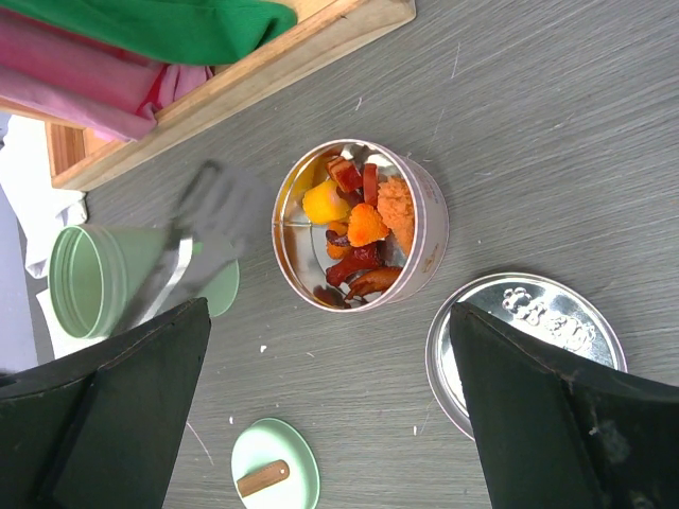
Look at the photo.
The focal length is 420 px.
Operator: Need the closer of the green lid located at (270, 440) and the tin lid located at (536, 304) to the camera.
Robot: tin lid
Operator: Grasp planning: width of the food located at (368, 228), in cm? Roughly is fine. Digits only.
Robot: 3
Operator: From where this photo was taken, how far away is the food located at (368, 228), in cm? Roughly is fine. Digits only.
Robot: 34
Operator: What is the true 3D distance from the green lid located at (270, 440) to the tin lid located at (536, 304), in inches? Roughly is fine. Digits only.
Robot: 11
